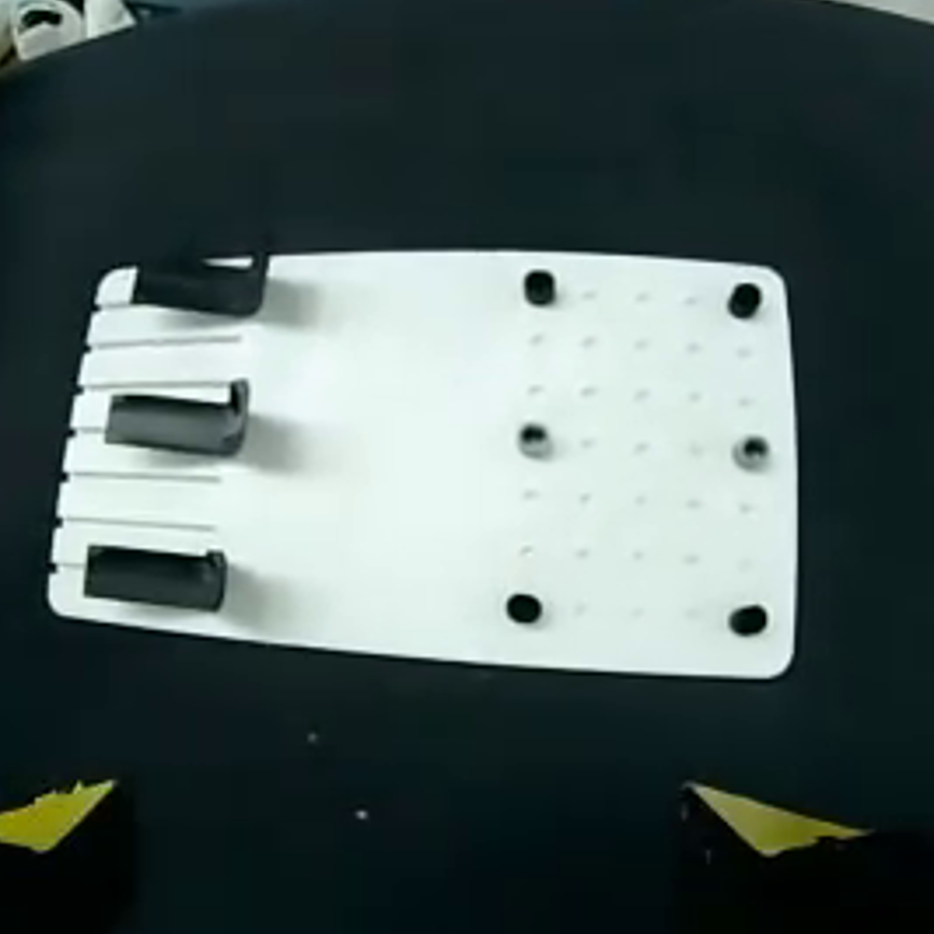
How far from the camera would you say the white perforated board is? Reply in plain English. Close to 26.4 centimetres.
